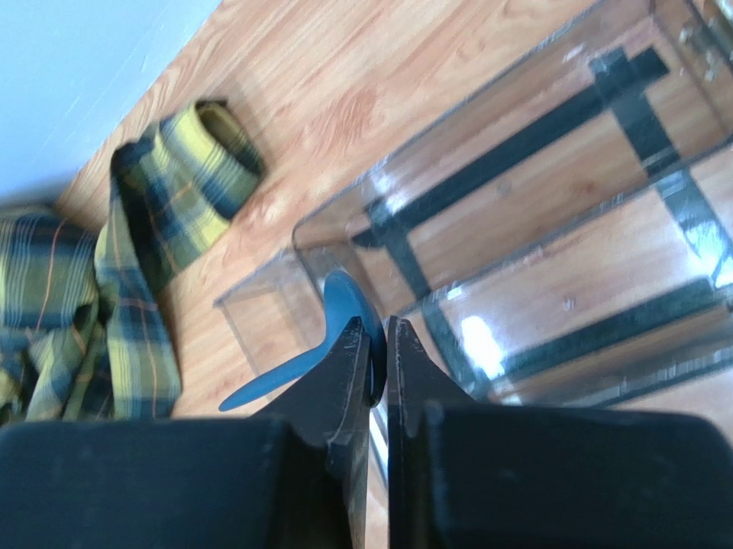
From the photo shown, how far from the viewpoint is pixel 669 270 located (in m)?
0.262

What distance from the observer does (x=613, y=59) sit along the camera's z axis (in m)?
0.259

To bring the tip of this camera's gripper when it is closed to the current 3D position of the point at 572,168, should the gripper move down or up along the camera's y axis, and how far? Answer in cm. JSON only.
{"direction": "up", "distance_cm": 7.7}

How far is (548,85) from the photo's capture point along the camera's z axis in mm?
276

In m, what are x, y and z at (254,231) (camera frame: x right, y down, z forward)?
(-0.090, -0.035, 0.402)

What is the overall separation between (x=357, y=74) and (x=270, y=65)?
3.00 inches

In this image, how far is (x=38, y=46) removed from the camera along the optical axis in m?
0.341

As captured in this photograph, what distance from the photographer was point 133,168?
1.428 feet

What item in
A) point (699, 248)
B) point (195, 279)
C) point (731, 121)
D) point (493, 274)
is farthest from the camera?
point (195, 279)

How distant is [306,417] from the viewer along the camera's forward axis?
0.078 metres

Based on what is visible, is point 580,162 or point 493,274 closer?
point 580,162

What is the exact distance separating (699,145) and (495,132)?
4.19 inches

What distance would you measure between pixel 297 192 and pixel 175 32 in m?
0.163

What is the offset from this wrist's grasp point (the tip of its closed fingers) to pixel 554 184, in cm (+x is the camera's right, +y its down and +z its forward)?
(10.7, -6.9, 13.4)

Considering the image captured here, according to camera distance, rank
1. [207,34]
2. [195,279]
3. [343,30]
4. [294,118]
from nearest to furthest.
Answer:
[343,30] < [294,118] < [207,34] < [195,279]

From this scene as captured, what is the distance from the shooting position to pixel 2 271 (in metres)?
0.454

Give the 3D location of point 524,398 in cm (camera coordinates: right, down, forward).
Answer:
(10.1, 7.9, 31.2)

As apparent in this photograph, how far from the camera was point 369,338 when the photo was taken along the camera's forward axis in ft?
0.421

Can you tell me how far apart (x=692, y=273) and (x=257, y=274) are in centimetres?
25.1

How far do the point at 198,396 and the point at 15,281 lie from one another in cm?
19.6

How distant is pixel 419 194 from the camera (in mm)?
325

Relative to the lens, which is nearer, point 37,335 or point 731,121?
point 731,121

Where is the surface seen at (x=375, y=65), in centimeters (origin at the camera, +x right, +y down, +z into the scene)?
(0.6, -13.9, 32.7)

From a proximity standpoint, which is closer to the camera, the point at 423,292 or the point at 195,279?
the point at 423,292

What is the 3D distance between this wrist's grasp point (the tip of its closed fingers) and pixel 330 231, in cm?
19.6

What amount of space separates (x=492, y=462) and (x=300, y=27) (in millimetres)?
373

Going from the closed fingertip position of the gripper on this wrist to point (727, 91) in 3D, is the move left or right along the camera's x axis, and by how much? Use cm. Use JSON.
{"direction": "right", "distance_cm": 15.1}
